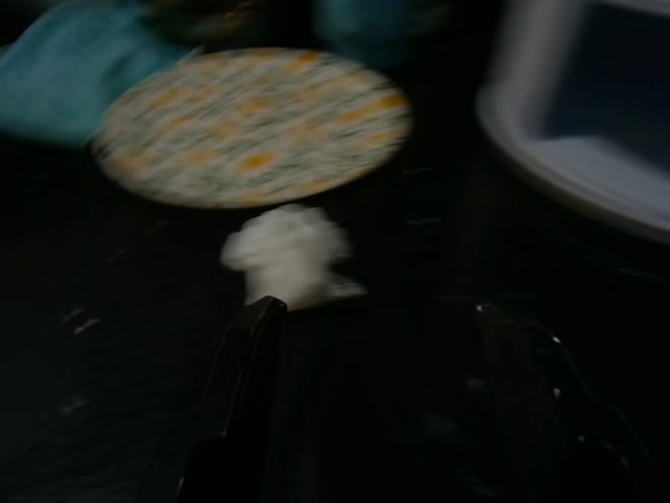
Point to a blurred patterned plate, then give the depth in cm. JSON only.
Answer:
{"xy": [252, 126], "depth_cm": 28.2}

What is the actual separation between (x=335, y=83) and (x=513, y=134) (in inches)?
5.18

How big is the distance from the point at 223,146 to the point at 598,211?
22.1cm

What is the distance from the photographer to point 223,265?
7.90 inches

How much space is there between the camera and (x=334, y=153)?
258 mm

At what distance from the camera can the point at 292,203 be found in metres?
0.229

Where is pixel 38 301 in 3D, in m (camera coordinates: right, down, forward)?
(-0.138, 0.022, 0.194)

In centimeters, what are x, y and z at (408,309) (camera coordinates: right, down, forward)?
(3.0, 2.5, 18.3)

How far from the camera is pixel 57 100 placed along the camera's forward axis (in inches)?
12.20

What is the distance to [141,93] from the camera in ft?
1.007

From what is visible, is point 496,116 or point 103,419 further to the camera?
point 496,116

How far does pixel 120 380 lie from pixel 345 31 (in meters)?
0.306

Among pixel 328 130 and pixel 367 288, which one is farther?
pixel 328 130

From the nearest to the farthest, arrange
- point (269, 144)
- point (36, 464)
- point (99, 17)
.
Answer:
point (36, 464)
point (269, 144)
point (99, 17)

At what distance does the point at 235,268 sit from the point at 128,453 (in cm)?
8.5

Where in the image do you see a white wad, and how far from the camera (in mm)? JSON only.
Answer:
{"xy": [287, 252], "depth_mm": 196}

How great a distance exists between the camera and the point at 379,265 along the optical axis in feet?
0.656

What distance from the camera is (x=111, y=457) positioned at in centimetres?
14.2

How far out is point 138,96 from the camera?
0.997ft
